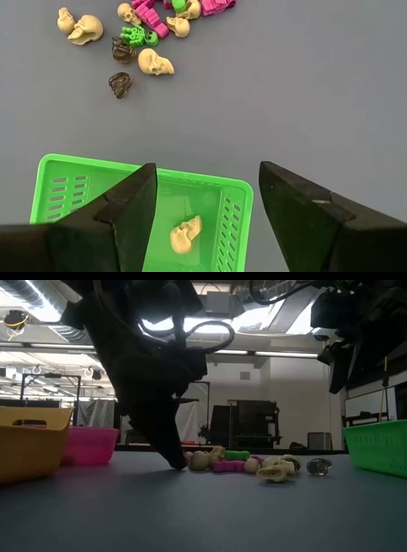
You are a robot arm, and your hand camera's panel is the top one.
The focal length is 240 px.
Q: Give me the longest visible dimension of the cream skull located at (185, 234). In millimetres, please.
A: Around 30mm long.
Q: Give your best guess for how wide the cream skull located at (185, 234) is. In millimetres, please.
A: 18mm or so.
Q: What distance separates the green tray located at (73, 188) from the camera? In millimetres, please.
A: Looks like 207mm.
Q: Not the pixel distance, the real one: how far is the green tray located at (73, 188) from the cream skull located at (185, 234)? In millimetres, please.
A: ~102mm
